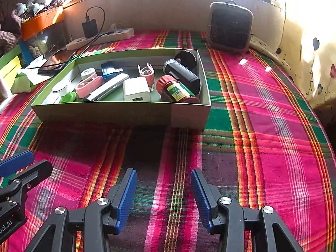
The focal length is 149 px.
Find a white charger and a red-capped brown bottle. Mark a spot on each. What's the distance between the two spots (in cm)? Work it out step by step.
White charger: at (137, 90), depth ~ 17.1 cm
Red-capped brown bottle: at (178, 90), depth ~ 15.2 cm
Difference across the image ~ 4.7 cm
Depth difference = 17.1 - 15.2 = 1.9 cm
Straight-line distance = sqrt(difference across the image**2 + depth difference**2) = sqrt(4.7**2 + 1.9**2) = 5.1 cm
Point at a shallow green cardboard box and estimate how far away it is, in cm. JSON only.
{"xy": [115, 115], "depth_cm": 15.5}
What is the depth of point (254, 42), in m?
0.356
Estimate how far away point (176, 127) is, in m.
0.161
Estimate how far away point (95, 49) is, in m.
0.367
